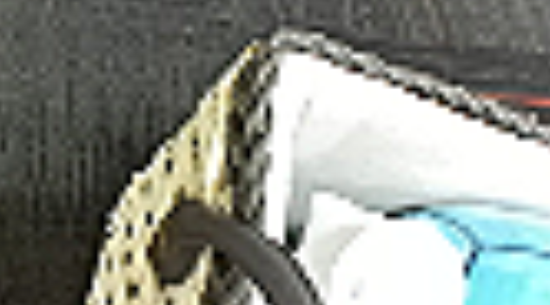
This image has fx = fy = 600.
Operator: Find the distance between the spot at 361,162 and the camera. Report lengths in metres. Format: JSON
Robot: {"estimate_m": 0.257}
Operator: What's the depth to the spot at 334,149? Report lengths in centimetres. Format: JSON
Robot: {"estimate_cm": 25.1}
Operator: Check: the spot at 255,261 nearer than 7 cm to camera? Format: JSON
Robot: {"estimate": false}
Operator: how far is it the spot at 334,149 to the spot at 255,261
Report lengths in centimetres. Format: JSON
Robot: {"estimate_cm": 11.7}
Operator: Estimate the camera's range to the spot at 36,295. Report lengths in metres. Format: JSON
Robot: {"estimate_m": 0.296}
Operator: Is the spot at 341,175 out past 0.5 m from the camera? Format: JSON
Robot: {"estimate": false}
